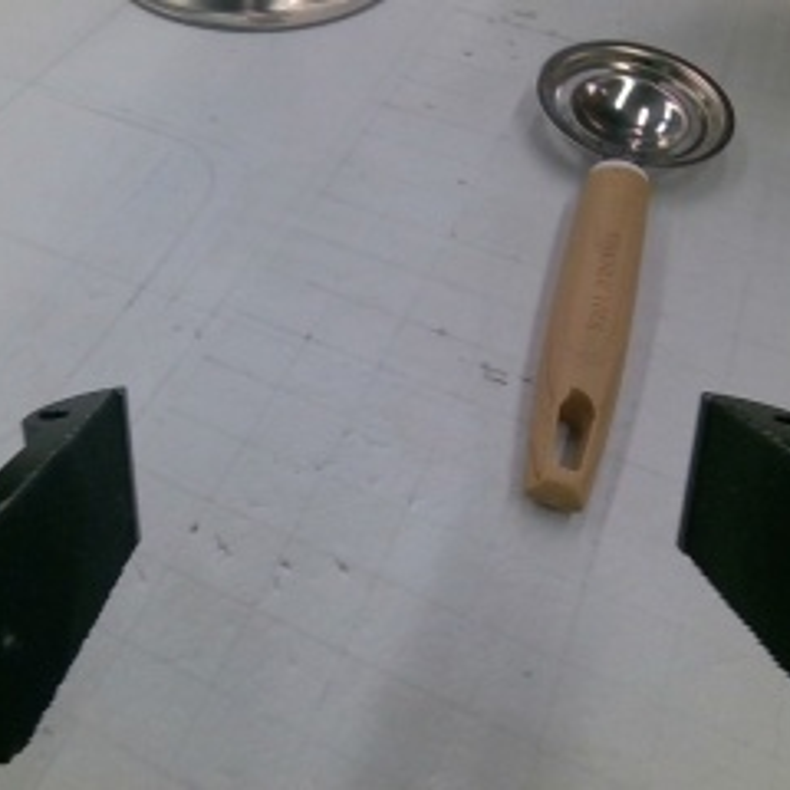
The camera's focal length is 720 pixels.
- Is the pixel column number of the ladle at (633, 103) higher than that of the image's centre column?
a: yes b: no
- a
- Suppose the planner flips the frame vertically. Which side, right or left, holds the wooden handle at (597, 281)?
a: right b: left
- a
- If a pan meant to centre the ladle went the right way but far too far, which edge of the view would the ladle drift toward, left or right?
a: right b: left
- b
